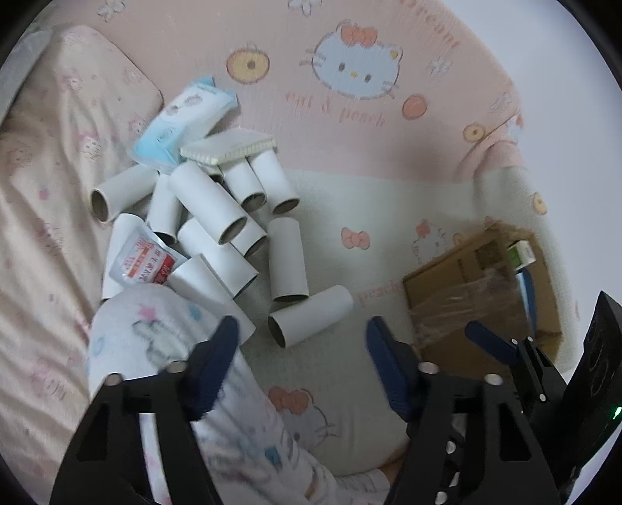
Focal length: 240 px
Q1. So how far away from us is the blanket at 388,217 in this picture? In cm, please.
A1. 42.6 centimeters.

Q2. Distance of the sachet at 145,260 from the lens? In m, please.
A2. 0.205 meters.

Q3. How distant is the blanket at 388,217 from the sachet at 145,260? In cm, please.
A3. 39.6 centimeters.

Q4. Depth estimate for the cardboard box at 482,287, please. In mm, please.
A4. 241 millimeters.

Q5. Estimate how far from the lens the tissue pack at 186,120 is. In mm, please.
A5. 233 millimeters.

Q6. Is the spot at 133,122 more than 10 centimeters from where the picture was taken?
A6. Yes.

